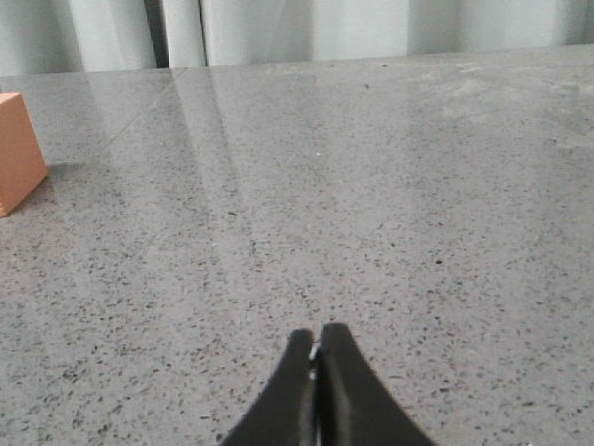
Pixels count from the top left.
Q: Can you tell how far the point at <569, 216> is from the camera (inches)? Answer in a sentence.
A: The camera is separated from the point at <569, 216> by 11.8in.
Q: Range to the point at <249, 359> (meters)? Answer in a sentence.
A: Looking through the camera, the point at <249, 359> is about 0.227m away.
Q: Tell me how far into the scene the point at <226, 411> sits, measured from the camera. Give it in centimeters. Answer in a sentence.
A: The depth of the point at <226, 411> is 20.5cm.
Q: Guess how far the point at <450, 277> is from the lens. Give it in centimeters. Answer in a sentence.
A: In camera coordinates, the point at <450, 277> has a depth of 26.2cm.
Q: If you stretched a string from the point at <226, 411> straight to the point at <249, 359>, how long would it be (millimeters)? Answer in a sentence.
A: The direct distance between the point at <226, 411> and the point at <249, 359> works out to 26mm.
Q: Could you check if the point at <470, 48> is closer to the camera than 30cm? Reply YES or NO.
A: NO
